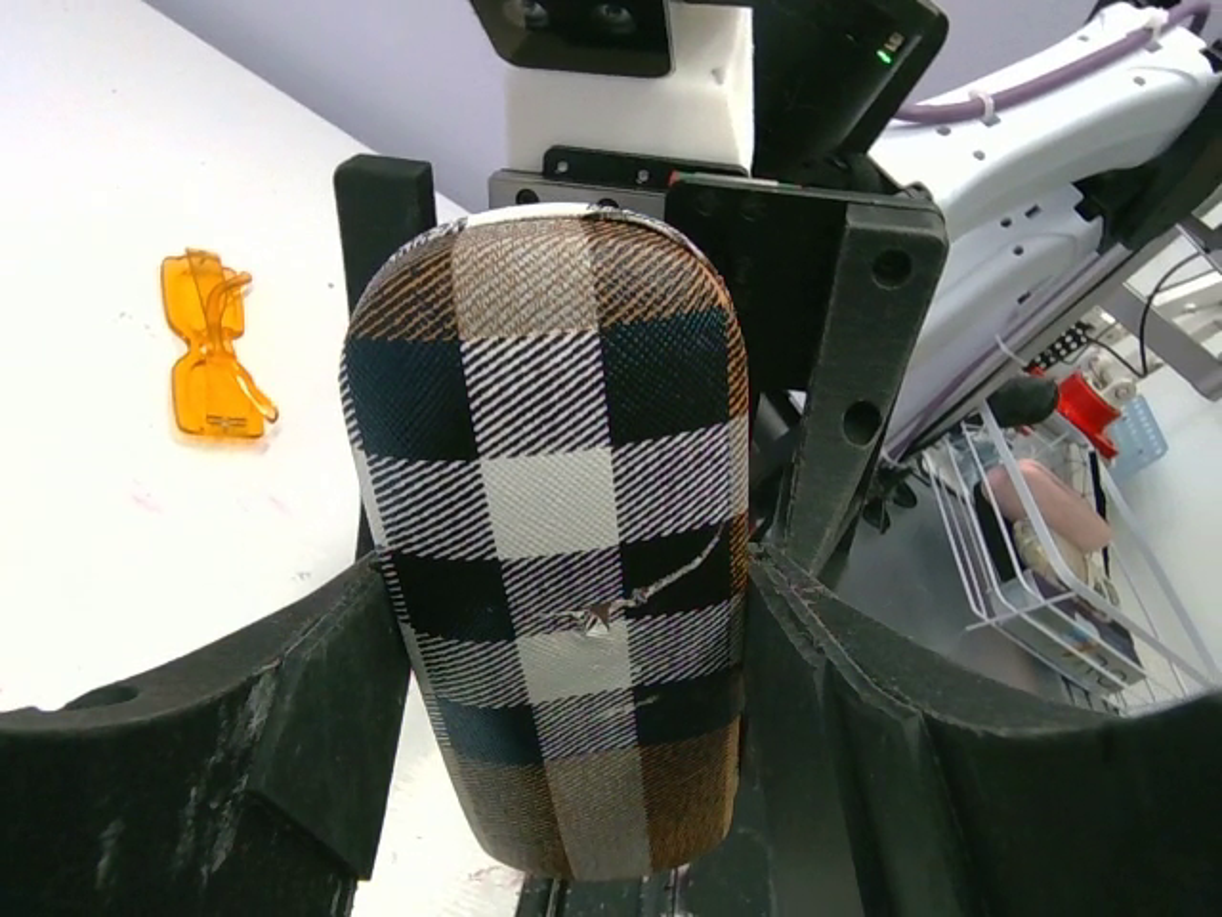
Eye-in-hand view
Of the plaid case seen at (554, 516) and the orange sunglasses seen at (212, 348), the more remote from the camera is the orange sunglasses.
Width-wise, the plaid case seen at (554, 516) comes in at 5.8 centimeters.
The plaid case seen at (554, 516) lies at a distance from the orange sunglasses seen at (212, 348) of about 40.9 centimeters.
